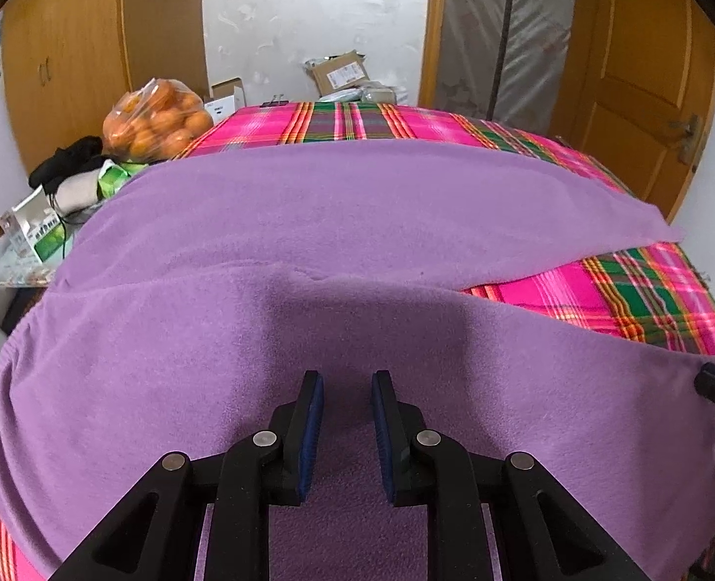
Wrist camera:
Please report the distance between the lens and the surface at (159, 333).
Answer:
12.6 cm, roughly.
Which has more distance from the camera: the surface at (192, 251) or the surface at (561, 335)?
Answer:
I'd go with the surface at (192, 251).
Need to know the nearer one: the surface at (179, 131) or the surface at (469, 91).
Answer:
Pretty sure it's the surface at (179, 131).
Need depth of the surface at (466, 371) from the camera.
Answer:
Estimated at 12.5 cm.
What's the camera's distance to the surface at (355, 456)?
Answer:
I'd say 10.3 cm.
